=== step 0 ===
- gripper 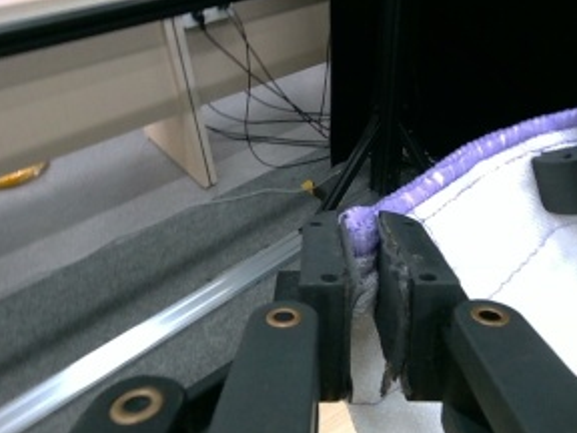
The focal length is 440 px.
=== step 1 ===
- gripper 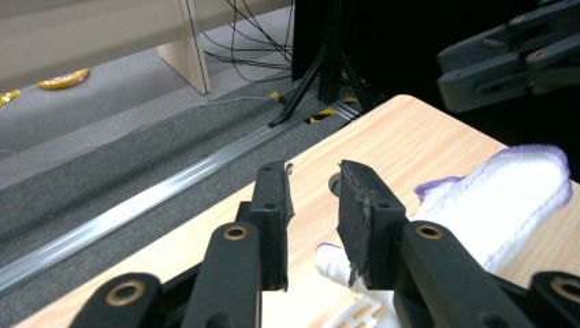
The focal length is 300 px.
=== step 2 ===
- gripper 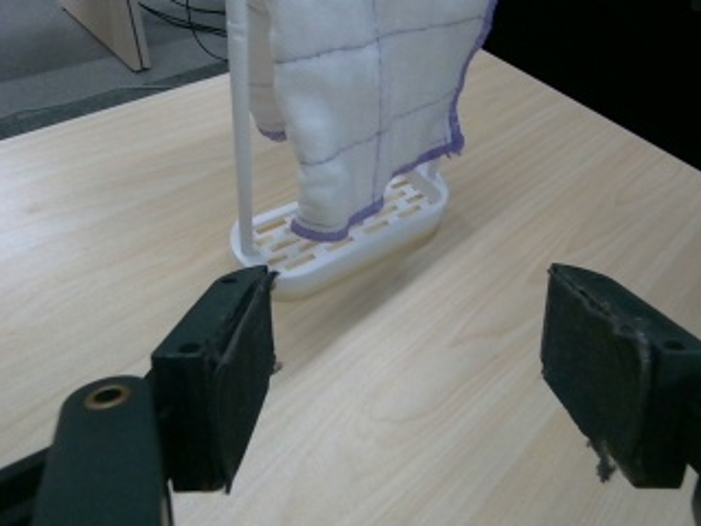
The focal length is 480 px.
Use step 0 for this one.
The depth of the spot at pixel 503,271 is 5 inches.
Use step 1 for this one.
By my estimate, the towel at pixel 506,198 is 6 inches from the camera.
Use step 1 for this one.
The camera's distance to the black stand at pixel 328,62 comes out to 55 inches.
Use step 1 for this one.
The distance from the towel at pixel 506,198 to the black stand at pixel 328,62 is 53 inches.
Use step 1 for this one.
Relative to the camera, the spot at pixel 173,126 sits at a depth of 57 inches.
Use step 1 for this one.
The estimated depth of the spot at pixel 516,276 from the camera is 13 inches.
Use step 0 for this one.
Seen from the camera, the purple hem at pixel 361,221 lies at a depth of 5 inches.
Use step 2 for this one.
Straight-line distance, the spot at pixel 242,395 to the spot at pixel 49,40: 79 inches.
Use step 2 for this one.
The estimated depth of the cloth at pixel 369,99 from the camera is 8 inches.
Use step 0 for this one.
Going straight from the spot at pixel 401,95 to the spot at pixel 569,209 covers 50 inches.
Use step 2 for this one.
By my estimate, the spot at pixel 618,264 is 14 inches from the camera.
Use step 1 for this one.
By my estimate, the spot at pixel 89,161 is 50 inches from the camera.
